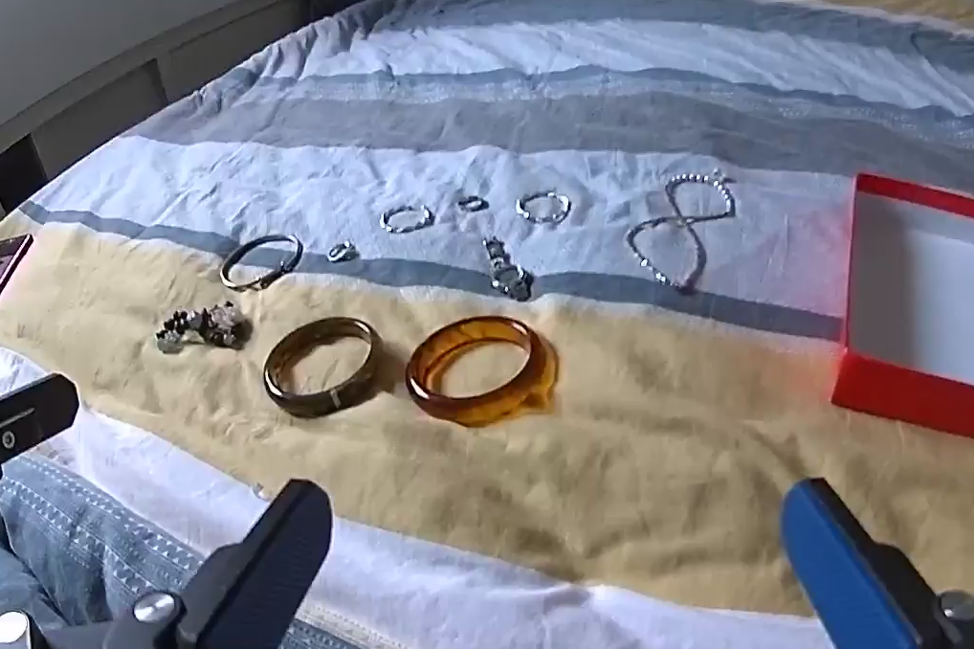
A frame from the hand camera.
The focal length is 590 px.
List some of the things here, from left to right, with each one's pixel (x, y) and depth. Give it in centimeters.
- amber bangle: [296, 345], 33.8 cm
- amber bangle: [534, 383], 30.1 cm

